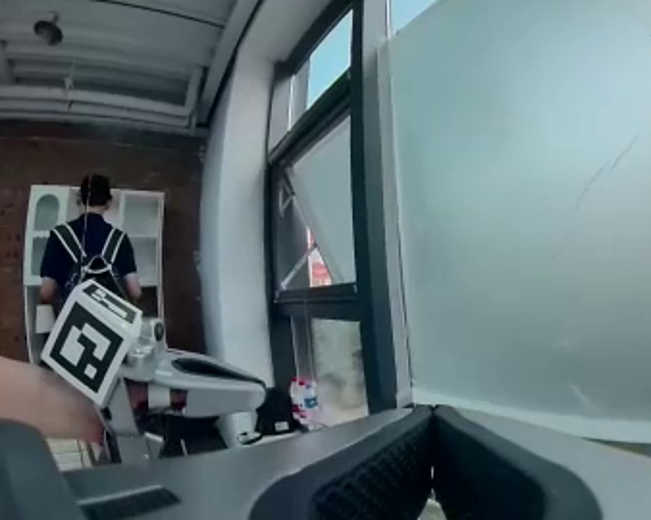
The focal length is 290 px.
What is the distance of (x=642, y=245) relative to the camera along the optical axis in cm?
30.0

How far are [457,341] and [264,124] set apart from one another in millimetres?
1635

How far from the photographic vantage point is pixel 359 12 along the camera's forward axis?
947mm

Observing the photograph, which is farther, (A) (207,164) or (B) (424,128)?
(A) (207,164)

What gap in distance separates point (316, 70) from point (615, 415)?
2015 mm

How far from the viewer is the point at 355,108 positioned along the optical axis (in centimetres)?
92.0

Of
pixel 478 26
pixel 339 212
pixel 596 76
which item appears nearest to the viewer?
pixel 596 76

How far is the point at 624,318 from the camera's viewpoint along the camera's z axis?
1.072 feet

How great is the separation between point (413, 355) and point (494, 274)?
1.246 ft

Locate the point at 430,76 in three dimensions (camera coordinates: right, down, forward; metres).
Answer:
(0.280, -0.565, 0.756)

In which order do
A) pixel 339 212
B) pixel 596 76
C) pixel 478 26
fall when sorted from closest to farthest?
pixel 596 76 < pixel 478 26 < pixel 339 212

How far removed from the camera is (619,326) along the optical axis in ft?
1.10

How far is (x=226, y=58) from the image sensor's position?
1.86 metres

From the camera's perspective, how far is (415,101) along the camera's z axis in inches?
32.21

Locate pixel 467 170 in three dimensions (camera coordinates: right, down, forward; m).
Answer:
(0.342, -0.231, 0.651)

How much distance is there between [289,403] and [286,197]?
110.5 cm

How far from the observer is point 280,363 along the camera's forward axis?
1.60 metres

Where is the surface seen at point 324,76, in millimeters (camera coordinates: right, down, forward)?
(-62, -1014, 1515)

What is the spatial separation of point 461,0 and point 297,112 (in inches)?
48.96

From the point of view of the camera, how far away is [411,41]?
0.83 meters

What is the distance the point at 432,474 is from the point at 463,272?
648 mm

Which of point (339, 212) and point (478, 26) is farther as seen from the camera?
point (339, 212)

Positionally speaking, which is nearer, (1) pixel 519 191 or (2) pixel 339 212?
(1) pixel 519 191
